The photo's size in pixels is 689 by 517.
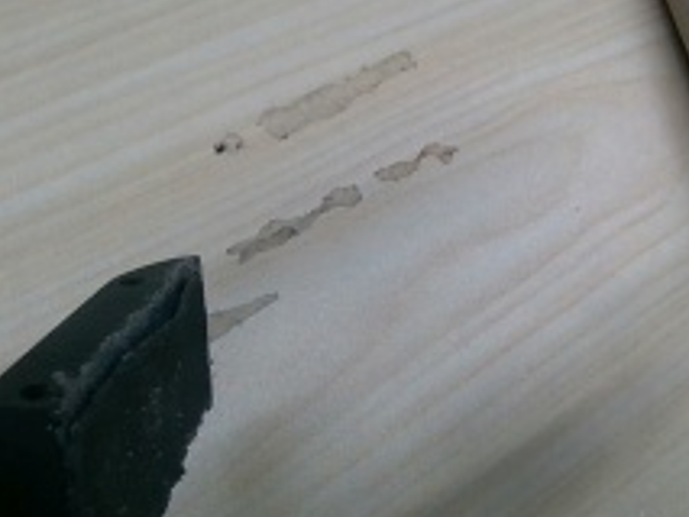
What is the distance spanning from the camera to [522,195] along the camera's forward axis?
145 mm

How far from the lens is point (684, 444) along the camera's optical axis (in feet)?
0.397

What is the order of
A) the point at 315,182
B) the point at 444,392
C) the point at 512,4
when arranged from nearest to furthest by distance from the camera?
the point at 444,392
the point at 315,182
the point at 512,4

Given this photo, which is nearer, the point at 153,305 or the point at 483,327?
the point at 153,305

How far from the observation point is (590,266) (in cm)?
13.7

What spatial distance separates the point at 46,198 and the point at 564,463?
4.38 inches

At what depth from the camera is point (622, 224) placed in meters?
0.141

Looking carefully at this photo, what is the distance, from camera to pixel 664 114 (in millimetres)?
154

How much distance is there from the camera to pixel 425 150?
150 mm

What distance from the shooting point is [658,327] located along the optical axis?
0.131 metres

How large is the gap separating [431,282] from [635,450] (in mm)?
48

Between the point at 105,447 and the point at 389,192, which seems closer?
the point at 105,447

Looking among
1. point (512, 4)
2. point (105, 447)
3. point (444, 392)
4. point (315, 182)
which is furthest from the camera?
point (512, 4)

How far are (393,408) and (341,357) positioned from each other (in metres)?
0.013

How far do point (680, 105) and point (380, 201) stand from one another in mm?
76

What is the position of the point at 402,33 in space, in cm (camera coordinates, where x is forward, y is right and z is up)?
(16.5, 1.4, 5.3)

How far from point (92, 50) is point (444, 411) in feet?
0.367

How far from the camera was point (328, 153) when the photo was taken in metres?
0.150

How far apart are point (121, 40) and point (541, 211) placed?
0.102m

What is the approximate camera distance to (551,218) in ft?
0.467

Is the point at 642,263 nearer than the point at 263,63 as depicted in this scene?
Yes

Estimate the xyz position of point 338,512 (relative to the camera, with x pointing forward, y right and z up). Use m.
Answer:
(0.118, -0.001, -0.042)

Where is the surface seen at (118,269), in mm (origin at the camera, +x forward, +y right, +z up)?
(139, -42, -2)
